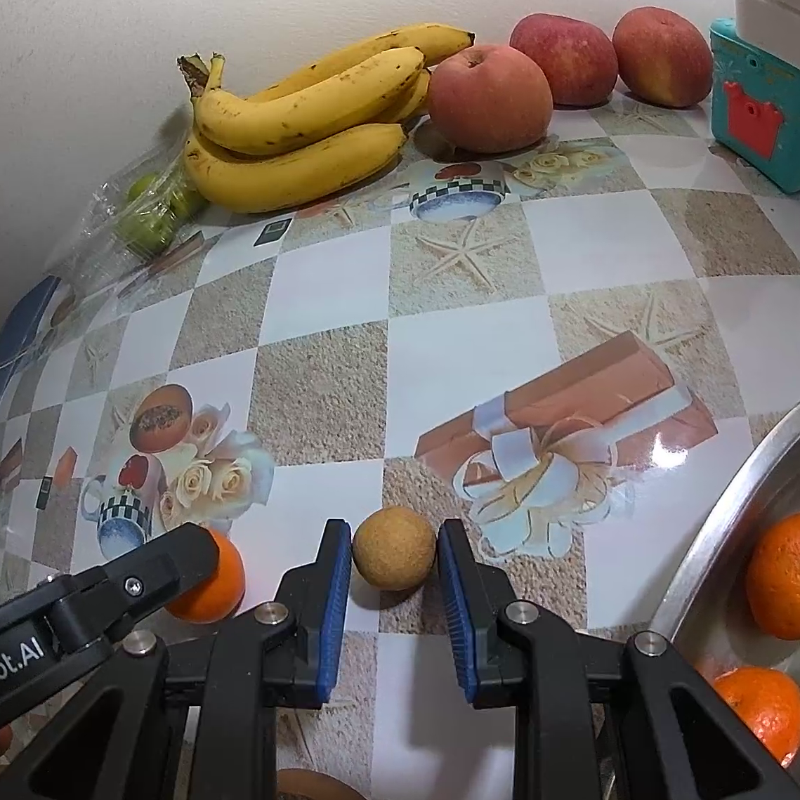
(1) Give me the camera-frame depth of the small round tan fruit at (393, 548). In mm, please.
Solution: About 117 millimeters
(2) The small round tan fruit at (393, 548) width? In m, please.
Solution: About 0.025 meters
